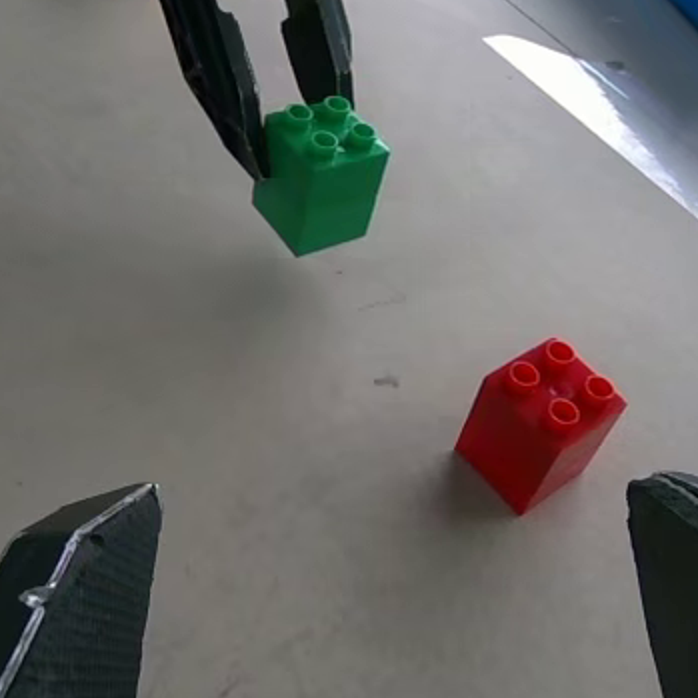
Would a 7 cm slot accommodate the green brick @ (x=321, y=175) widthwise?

Yes.

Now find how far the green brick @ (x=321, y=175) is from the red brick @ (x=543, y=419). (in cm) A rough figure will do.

10 cm.

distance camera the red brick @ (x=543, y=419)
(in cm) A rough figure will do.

21 cm.

